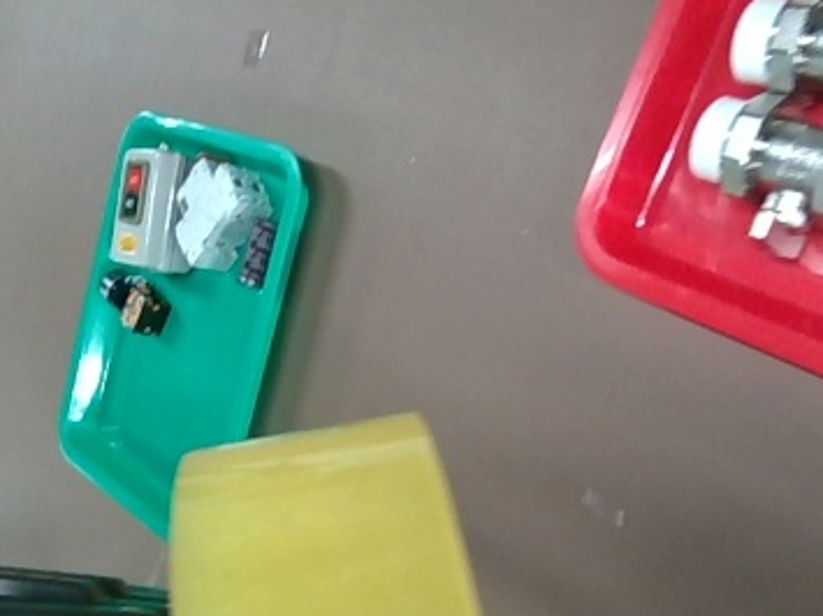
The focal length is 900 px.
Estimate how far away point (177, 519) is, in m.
0.167
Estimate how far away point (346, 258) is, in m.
0.657
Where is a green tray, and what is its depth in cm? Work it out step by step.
Position in the image: (151, 401)
Endpoints: (128, 508), (225, 131)
Size in the image = sqrt((225 - 128)^2 + (508 - 131)^2) = 389 px
Actual size: about 33.3 cm
Depth = focal length * actual size / size in the image = 900 * 33.3 / 389 = 77.0 cm
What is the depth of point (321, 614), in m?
0.153
